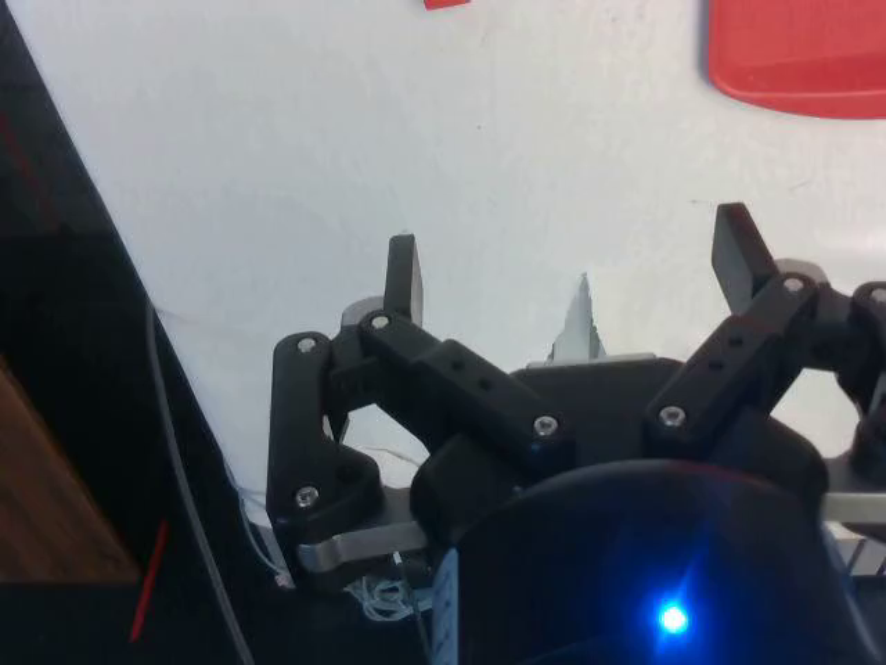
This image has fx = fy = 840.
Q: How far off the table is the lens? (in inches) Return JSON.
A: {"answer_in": 20.5}
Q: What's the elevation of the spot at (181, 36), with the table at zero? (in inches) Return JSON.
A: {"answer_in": 0.0}
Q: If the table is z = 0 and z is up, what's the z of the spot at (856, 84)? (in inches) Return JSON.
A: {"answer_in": 0.6}
